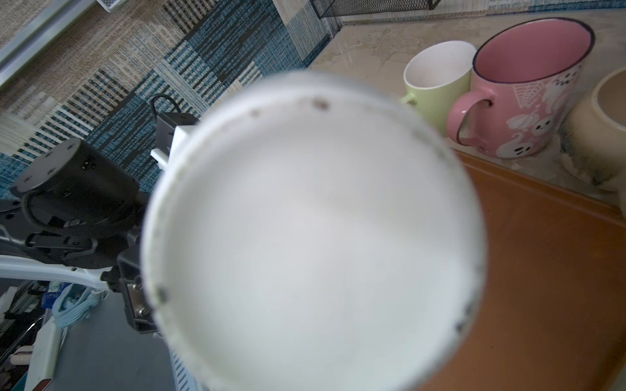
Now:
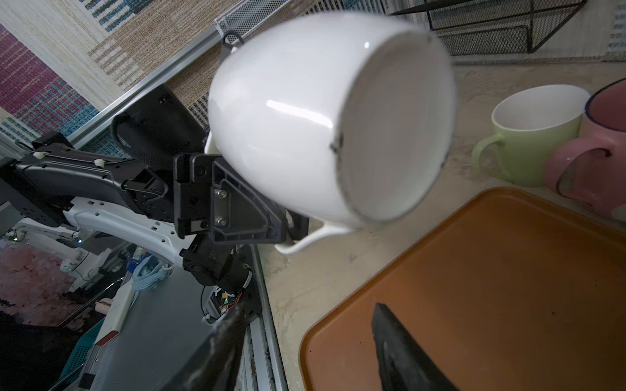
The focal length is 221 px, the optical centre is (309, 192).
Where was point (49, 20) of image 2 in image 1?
out of view
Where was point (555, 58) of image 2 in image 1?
[452, 14]
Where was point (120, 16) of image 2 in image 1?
out of view
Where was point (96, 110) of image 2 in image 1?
out of view
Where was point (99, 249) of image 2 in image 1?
[1, 290]
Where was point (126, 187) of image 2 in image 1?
moved
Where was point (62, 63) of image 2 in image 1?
out of view
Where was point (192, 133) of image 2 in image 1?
moved
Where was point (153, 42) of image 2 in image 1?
out of view
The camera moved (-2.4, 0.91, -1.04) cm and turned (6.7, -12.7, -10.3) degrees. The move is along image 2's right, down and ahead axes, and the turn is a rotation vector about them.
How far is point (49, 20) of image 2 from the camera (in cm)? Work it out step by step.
Same point in image 1: out of view, so can't triangulate
Depth by eye: about 44.7 cm
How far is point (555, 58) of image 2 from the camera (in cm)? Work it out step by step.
Same point in image 1: (452, 14)
Lens distortion: small, but non-square pixels can throw off triangulation
Depth by eye: about 43.8 cm
